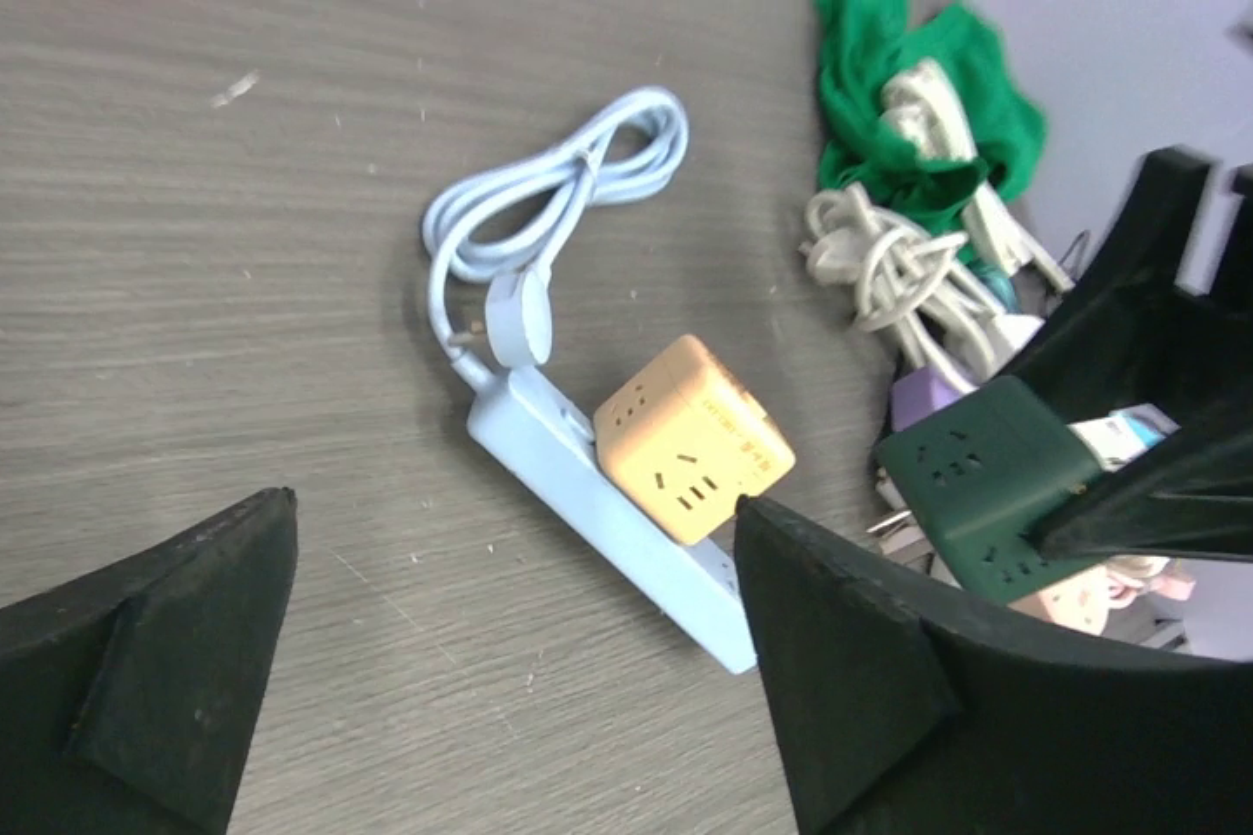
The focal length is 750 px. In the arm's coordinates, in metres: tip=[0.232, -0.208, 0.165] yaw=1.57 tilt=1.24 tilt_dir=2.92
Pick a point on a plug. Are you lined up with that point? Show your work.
Plug: pixel (693, 451)
Spot straight below the gripper: (297, 578)
Gap right in the image ≈ 0.121 m
Gap up in the image ≈ 0.047 m
Image right, in the arm's axes = (cos(yaw), sin(yaw)) = (cos(1.57), sin(1.57)) = (0.001, 1.000)
Image up, in the arm's axes = (-sin(yaw), cos(yaw)) = (-1.000, 0.001)
Move = gap right * image right + gap up * image up = 0.121 * (0.001, 1.000) + 0.047 * (-1.000, 0.001) = (-0.047, 0.121) m
Target = tip + move = (0.232, -0.208) + (-0.047, 0.121) = (0.185, -0.087) m
Distance to move = sqrt((-0.047)^2 + 0.121^2) = 0.130 m
Lined up (within 0.02 m)? 0.130 >= 0.02, so no
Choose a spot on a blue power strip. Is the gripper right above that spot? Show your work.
Blue power strip: pixel (529, 425)
Spot straight below the gripper: (297, 578)
Gap right in the image ≈ 0.072 m
Gap up in the image ≈ 0.059 m
Image right, in the arm's axes = (cos(yaw), sin(yaw)) = (cos(1.57), sin(1.57)) = (0.001, 1.000)
Image up, in the arm's axes = (-sin(yaw), cos(yaw)) = (-1.000, 0.001)
Move = gap right * image right + gap up * image up = 0.072 * (0.001, 1.000) + 0.059 * (-1.000, 0.001) = (-0.059, 0.072) m
Target = tip + move = (0.232, -0.208) + (-0.059, 0.072) = (0.173, -0.136) m
Distance to move = sqrt((-0.059)^2 + 0.072^2) = 0.093 m
Lined up (within 0.02 m)? 0.093 >= 0.02, so no
